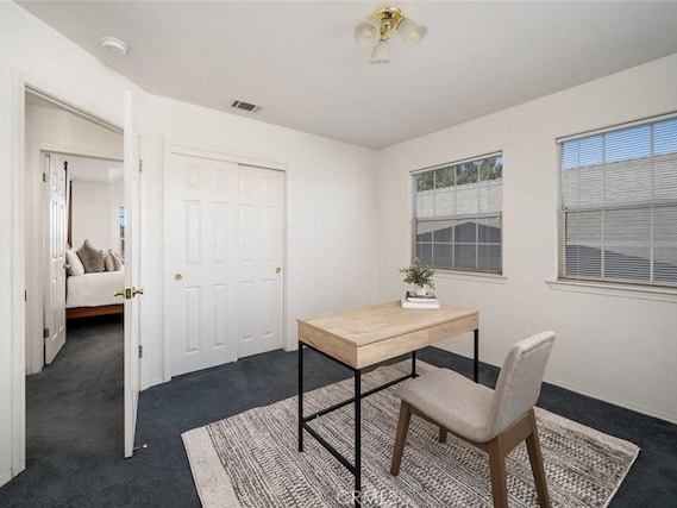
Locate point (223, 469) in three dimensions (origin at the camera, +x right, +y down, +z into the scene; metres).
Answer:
(-0.64, 1.18, 1.63)

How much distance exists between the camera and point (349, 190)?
4.03 m

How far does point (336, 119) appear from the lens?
10.4ft

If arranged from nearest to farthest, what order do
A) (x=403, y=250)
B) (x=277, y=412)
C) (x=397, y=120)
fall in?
1. (x=277, y=412)
2. (x=397, y=120)
3. (x=403, y=250)

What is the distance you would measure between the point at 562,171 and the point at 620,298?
1.11m

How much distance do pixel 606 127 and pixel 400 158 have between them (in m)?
2.02

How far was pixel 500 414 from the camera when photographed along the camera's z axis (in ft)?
4.11

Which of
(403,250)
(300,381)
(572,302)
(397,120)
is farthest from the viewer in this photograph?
(403,250)

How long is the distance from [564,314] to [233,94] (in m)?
3.39

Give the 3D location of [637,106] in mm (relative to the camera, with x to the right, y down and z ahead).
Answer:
(2155, -1070, 2322)

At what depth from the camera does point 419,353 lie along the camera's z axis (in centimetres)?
352

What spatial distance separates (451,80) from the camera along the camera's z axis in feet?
7.99

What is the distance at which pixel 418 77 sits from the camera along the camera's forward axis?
239 centimetres

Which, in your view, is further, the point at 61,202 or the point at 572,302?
the point at 61,202

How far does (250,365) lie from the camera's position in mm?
3021

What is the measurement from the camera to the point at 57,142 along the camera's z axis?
2.71 meters

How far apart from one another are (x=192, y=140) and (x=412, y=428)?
2.98 meters

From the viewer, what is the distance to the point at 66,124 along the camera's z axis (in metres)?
2.76

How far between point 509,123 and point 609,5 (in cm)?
127

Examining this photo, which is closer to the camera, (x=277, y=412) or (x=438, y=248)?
(x=277, y=412)

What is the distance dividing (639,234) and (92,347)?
540 centimetres

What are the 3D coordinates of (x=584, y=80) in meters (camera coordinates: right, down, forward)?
(1.91, -1.36, 2.48)

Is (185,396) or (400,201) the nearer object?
(185,396)
